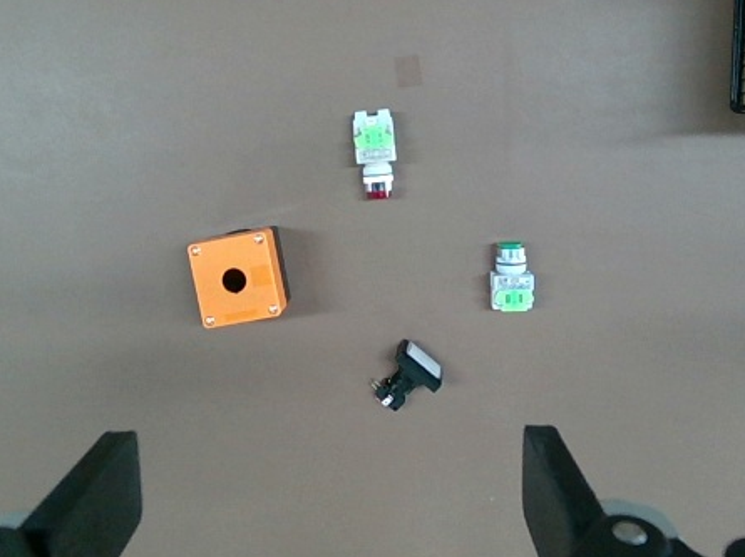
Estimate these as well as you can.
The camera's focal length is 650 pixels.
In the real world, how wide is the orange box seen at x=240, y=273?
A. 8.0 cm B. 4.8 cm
A.
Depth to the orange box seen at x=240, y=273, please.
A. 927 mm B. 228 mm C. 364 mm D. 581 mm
D.
